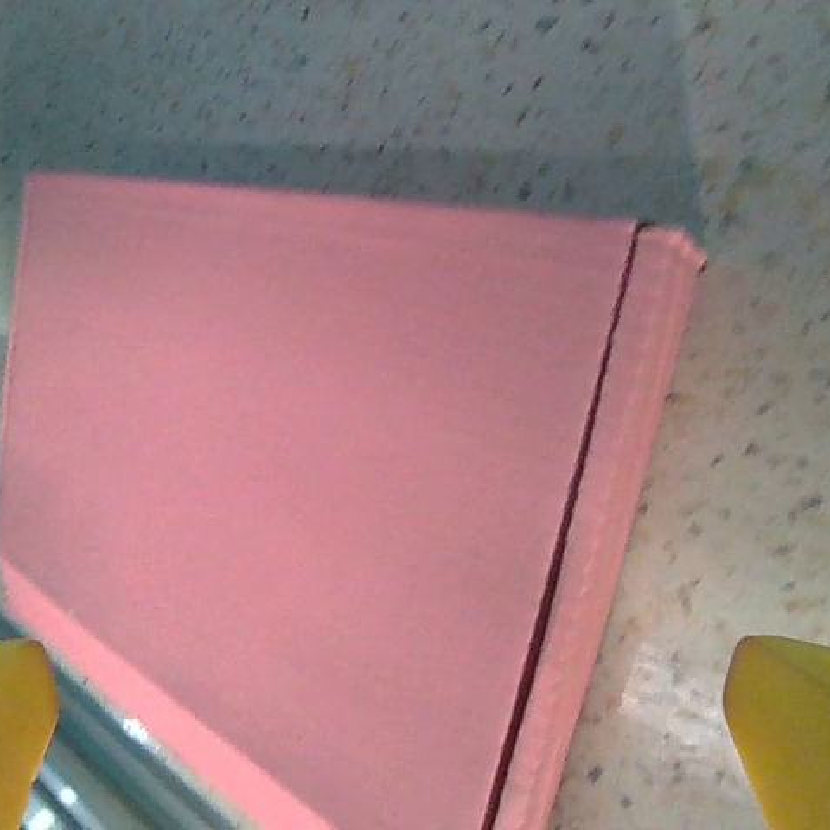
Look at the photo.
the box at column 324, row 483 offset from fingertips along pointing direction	2.1 inches
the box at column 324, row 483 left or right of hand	left
